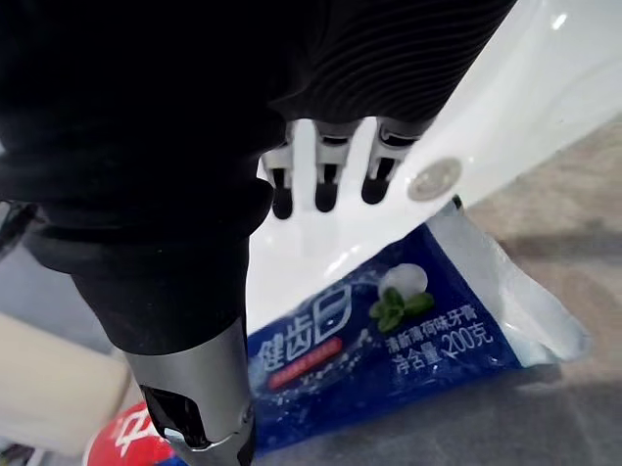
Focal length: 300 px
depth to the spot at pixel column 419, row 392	14 centimeters.
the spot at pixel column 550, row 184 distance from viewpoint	21 centimeters.
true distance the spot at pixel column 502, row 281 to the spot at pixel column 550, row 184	12 centimeters.
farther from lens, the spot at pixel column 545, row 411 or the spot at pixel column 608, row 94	The spot at pixel column 608, row 94.
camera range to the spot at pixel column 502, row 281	14 centimeters.
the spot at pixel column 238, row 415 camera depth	8 centimeters.
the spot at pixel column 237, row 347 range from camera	7 centimeters.
